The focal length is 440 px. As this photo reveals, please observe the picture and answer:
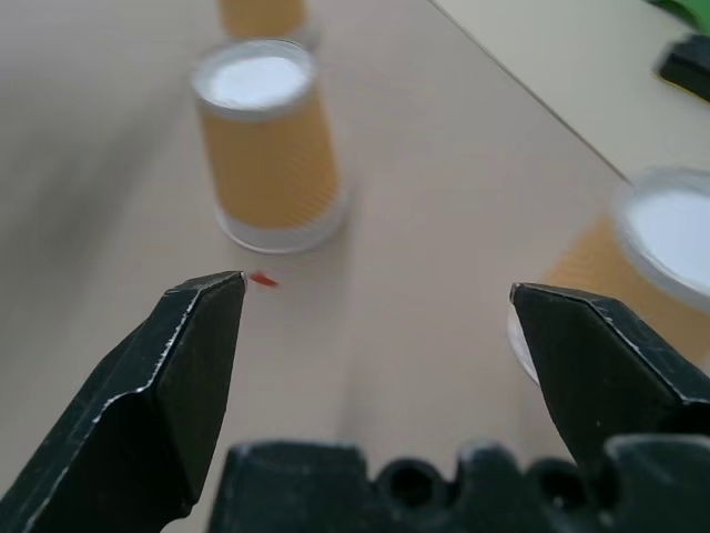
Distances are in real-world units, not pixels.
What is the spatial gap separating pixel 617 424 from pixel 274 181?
0.162 metres

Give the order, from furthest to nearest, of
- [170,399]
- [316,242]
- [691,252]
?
[316,242]
[691,252]
[170,399]

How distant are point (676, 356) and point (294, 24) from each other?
0.338 meters

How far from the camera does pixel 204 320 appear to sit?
0.074 meters

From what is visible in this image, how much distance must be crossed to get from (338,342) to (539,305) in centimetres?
12.8

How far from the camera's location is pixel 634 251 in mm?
141

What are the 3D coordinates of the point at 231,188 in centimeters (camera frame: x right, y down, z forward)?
(-5.5, -3.5, 20.4)

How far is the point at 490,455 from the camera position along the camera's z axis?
0.181 feet

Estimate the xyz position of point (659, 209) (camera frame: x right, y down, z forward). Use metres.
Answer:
(0.107, -0.019, 0.150)

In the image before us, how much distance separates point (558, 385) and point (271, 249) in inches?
6.75

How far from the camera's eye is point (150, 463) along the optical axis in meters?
0.062

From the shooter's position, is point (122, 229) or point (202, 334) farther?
point (122, 229)

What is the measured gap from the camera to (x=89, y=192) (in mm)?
256

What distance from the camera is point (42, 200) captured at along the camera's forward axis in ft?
0.824

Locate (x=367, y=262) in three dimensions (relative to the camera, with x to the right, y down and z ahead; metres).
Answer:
(0.010, -0.001, 0.234)

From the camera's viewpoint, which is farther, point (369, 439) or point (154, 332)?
point (369, 439)

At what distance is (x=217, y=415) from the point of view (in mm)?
79

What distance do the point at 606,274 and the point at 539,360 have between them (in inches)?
3.17

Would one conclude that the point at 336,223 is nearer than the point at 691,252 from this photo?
No

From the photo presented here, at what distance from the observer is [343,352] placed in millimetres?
205

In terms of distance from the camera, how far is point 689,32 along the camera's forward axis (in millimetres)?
358

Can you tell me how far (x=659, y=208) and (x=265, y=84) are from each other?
156mm

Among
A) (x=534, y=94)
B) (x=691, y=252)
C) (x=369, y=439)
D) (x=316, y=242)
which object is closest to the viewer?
(x=691, y=252)
